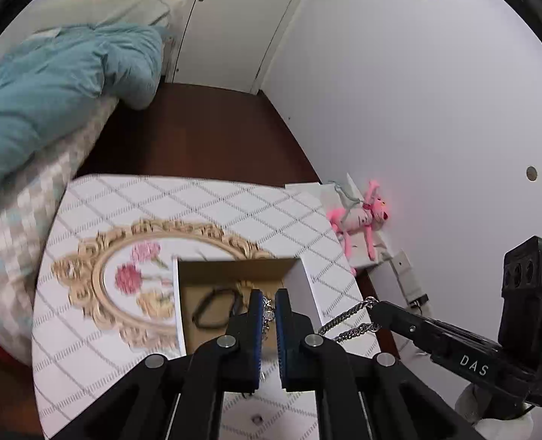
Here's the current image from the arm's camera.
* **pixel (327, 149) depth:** 127.2 cm.
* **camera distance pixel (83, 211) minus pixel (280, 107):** -148.5 cm.
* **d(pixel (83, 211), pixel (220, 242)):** 25.9 cm.
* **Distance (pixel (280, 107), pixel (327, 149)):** 78.8 cm.
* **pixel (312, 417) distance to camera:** 24.1 cm.
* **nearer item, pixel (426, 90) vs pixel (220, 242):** Pixel (220, 242).
